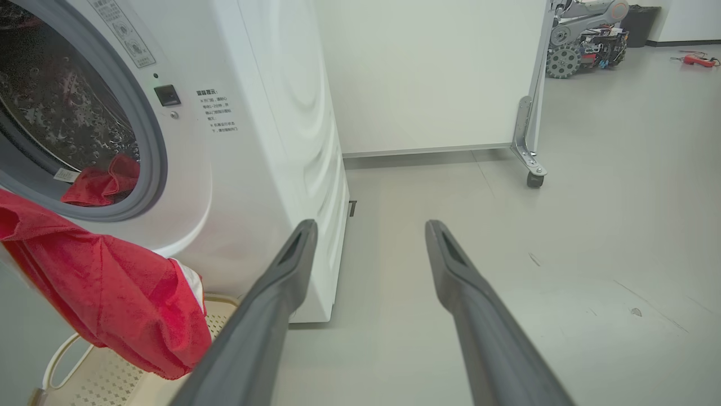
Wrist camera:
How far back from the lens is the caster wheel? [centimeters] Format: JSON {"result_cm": 83.7}
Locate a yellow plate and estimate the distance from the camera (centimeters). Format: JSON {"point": null, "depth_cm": null}
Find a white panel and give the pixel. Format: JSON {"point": [428, 74]}
